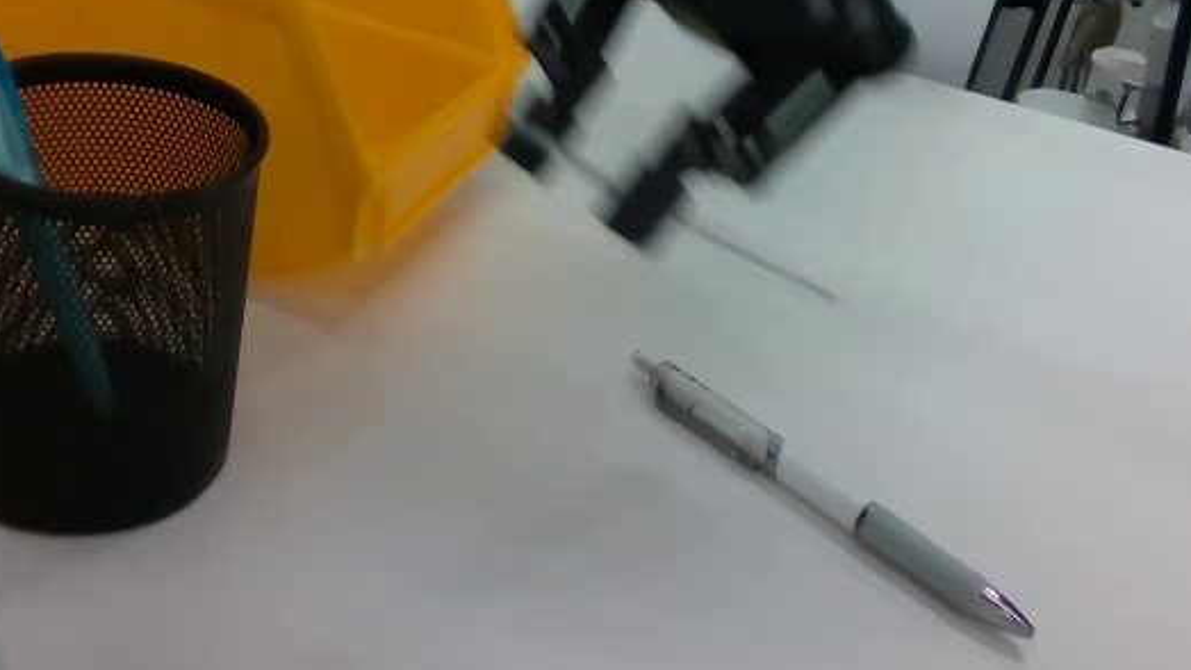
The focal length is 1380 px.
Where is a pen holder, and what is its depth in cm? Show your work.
Position in the image: (101, 295)
Opposite edges: (46, 531), (110, 56)
Apparent size = √((110 - 46)² + (531 - 56)²) = 479 px
Real size ≈ 12.7 cm
Distance from the camera = focal length × real size / apparent size = 1380 × 12.7 / 479 = 36.6 cm
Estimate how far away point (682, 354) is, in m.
0.50
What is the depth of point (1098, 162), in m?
0.74
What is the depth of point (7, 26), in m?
0.48
